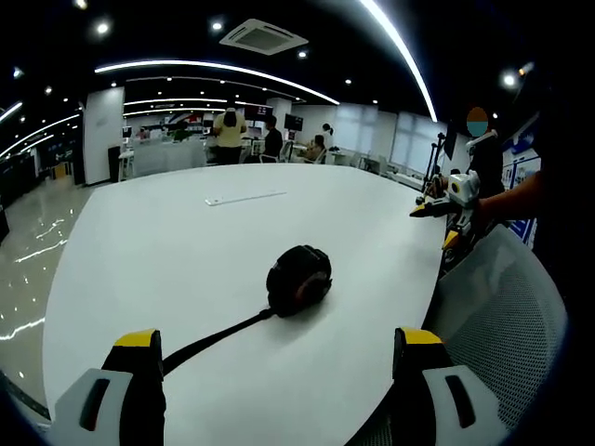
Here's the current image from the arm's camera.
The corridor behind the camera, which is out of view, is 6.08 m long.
- Find the distance between the spot at (377, 150) and the power strip at (244, 198).
- Roughly 613.1 centimeters.
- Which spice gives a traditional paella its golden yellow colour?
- Saffron
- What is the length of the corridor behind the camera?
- 6.08 m
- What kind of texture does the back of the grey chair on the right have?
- A fine mesh
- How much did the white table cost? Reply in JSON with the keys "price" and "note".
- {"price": null, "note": "The price can't be told from the photo."}
- Is it the case that the power strip at (244, 198) lies farther from the camera than the spot at (303, 285)? (Y/N)
- Y.
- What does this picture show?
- A wide-angle view of an office where a dark rounded object with a strap-like tail lies on a white table between two yellow-tipped gripper fingers, with people in the background.
